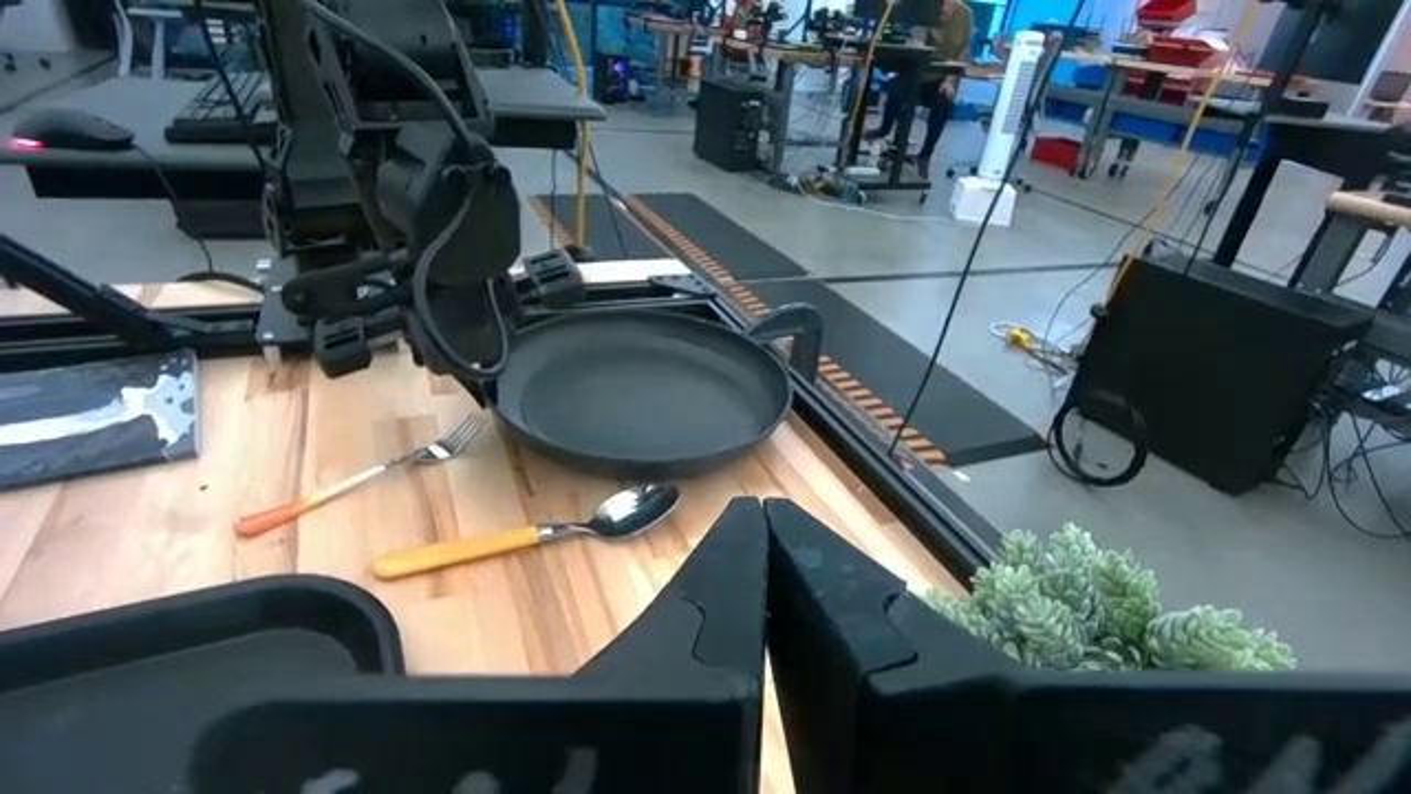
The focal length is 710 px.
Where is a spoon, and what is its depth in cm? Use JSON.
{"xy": [640, 506], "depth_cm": 47.5}
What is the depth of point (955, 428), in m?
2.301
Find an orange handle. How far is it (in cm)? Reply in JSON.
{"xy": [413, 561], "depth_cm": 42.4}
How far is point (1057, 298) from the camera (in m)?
3.486
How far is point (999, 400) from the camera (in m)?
2.501
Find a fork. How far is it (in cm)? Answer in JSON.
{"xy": [252, 526], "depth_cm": 43.9}
